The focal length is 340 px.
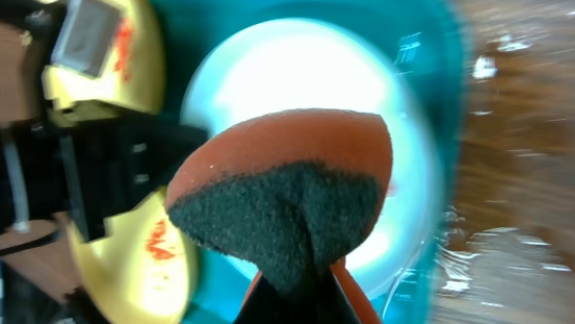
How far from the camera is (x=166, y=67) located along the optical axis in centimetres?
28.8

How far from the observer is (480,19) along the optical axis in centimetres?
16.1

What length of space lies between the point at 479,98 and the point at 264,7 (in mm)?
142

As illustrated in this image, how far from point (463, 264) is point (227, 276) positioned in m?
0.200

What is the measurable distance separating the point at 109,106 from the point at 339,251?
21.4 cm

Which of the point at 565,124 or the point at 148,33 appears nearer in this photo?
the point at 565,124

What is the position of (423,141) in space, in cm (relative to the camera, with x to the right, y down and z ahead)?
(7.7, -1.2, 18.9)

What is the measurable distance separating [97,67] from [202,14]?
0.093 meters

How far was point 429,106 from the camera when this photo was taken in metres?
0.183

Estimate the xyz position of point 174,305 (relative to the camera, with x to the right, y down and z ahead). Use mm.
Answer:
(-113, 143, 343)

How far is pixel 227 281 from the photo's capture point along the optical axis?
0.312m

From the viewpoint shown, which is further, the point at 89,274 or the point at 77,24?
the point at 89,274

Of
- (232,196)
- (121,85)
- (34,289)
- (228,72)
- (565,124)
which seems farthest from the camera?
(34,289)

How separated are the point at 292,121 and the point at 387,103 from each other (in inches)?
5.19

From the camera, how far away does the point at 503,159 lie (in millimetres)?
171

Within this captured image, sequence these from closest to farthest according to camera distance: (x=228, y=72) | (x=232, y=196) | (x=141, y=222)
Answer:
(x=232, y=196) → (x=228, y=72) → (x=141, y=222)

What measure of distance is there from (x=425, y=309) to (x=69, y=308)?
49.4cm

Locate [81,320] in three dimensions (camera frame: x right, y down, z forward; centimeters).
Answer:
(-27.8, 21.3, 46.6)

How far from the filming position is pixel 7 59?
1.496 ft

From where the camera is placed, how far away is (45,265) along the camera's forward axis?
56.2 centimetres

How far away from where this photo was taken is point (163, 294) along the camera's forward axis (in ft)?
1.169

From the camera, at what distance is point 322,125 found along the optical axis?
0.076 meters

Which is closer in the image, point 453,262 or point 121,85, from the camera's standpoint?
point 453,262
